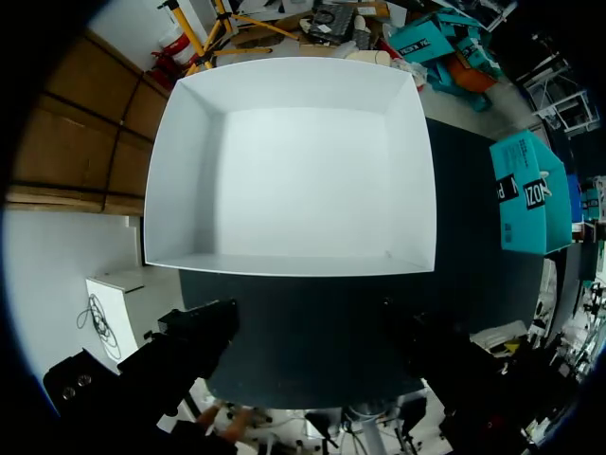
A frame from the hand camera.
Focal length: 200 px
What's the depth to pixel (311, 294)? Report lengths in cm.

The camera is 34.6 centimetres from pixel (311, 294).

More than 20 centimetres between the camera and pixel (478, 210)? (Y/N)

Y.

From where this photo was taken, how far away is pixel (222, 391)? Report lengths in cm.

Somewhere near 34.9 centimetres.

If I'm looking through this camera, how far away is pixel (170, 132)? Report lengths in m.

I'd say 0.223 metres.

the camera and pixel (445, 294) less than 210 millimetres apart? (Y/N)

N.

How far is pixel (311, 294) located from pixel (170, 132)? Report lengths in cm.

36.6 centimetres or so.

